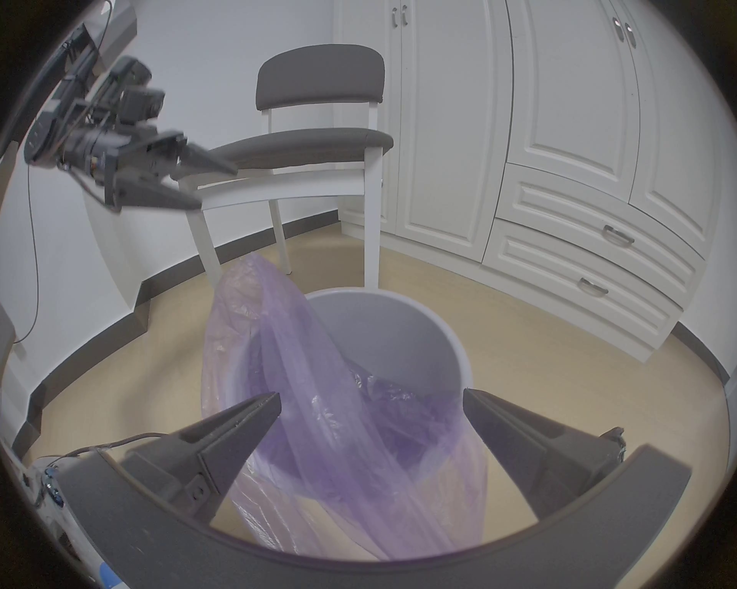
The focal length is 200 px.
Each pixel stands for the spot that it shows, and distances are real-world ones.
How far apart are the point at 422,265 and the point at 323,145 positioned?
68.6 cm

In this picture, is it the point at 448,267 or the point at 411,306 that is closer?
the point at 411,306

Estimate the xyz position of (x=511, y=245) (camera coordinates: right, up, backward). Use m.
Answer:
(0.482, 0.168, -0.579)

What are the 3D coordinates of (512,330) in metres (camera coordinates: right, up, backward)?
(0.432, -0.106, -0.517)

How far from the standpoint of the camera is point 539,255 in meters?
0.522

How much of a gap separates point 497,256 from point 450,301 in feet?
0.793

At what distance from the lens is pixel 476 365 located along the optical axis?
430mm

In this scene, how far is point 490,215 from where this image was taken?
0.581 m

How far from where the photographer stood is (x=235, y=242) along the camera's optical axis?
2.980 ft

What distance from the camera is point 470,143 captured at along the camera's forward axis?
50.5 centimetres

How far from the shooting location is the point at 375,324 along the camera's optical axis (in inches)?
10.79

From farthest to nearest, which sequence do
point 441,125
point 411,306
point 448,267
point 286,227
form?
point 286,227
point 448,267
point 441,125
point 411,306

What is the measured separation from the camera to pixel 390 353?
0.915ft

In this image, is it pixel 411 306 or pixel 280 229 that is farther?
pixel 280 229

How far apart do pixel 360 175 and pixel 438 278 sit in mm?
581

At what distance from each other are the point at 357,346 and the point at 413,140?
2.468ft

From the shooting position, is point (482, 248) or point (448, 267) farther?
point (448, 267)

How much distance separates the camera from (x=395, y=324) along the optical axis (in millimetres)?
258

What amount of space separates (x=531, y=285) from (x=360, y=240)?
827 mm

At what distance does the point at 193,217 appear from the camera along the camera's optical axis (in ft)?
0.903

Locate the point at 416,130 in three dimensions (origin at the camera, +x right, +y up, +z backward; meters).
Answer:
(0.175, 0.602, -0.593)

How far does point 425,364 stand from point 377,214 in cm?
22.9

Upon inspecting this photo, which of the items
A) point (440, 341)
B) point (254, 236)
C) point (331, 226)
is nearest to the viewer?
point (440, 341)
